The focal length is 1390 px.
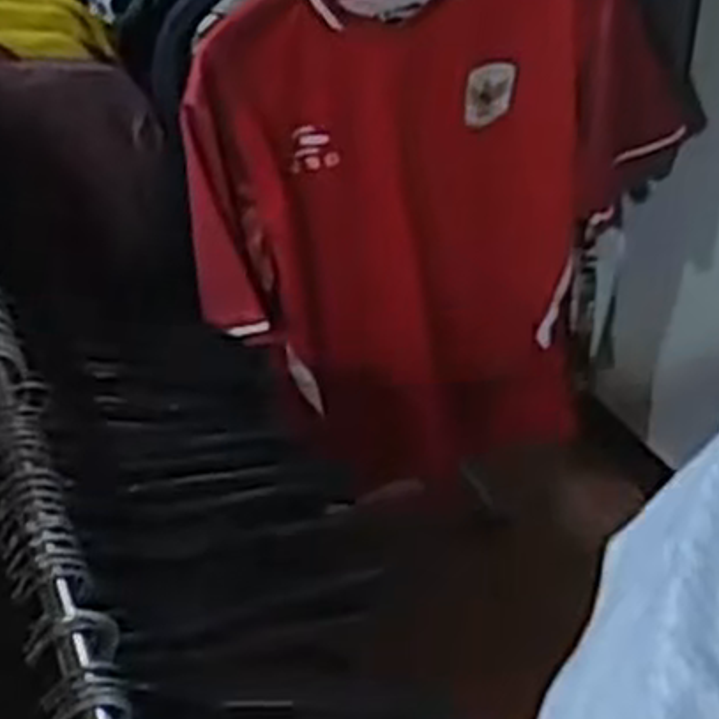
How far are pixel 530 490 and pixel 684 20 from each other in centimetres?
61.4

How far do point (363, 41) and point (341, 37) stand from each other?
2.1cm

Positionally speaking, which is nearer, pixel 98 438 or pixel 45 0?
pixel 98 438

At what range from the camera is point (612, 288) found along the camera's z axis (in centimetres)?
172.1

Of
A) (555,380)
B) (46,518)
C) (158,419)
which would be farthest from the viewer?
(555,380)

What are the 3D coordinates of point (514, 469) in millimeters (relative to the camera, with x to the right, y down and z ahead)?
(192, 136, 1721)

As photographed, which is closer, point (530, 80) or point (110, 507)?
point (110, 507)

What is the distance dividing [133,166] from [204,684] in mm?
503

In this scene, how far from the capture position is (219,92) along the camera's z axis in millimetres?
1125

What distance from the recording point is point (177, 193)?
4.046 feet

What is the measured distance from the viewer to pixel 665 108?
55.76 inches

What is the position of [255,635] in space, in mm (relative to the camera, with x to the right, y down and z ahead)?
(-69, 182, 920)

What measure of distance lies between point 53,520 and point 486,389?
668 millimetres

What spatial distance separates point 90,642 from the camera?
32.25 inches

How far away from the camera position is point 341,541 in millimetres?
1001

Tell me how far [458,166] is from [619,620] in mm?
956

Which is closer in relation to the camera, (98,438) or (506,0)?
(98,438)

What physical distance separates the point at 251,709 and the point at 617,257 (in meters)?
0.971

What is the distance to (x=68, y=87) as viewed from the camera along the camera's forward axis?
113.1 centimetres

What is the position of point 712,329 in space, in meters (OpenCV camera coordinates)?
(0.434, -0.037, 1.709)

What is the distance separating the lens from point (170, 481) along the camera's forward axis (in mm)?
1024

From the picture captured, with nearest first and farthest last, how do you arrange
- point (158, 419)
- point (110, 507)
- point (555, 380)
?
1. point (110, 507)
2. point (158, 419)
3. point (555, 380)

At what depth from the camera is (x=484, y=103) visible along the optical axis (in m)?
1.276
